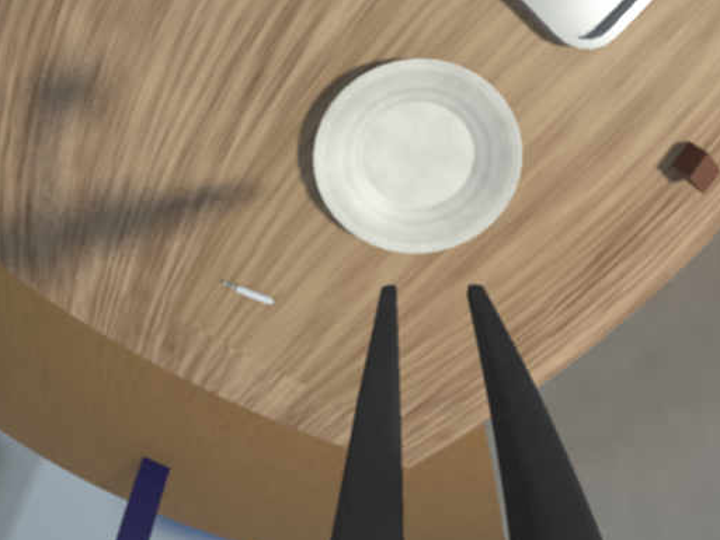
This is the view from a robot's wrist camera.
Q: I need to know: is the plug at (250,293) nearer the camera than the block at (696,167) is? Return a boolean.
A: false
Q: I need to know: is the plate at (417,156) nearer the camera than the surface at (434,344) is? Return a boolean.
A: true
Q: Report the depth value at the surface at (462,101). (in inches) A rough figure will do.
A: around 10 inches
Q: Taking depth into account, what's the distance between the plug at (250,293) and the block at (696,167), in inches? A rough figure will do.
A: around 15 inches
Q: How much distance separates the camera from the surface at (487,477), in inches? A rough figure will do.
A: around 94 inches
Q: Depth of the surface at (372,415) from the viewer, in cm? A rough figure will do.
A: around 10 centimeters
